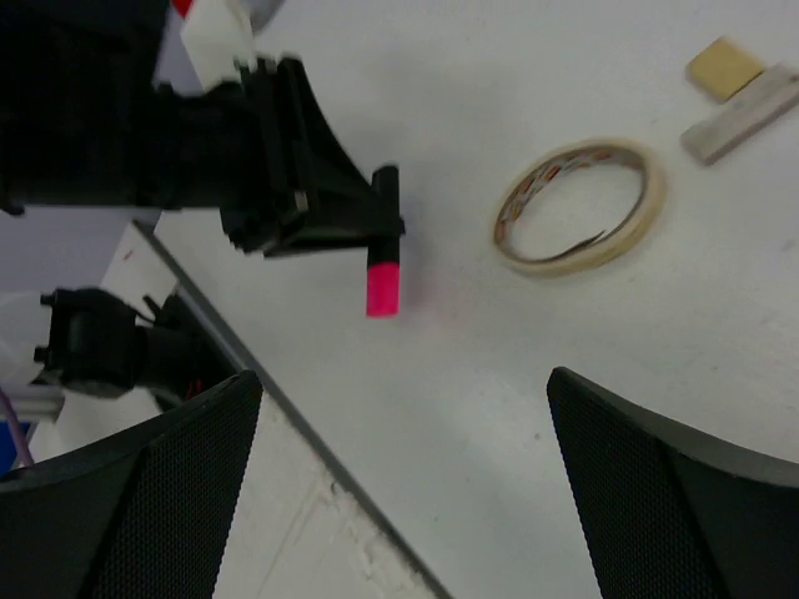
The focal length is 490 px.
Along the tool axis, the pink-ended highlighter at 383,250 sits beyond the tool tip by 14.9 centimeters.
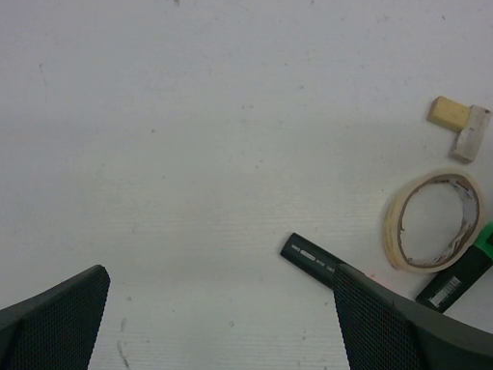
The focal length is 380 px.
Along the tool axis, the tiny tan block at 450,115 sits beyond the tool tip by 23.1 centimeters.
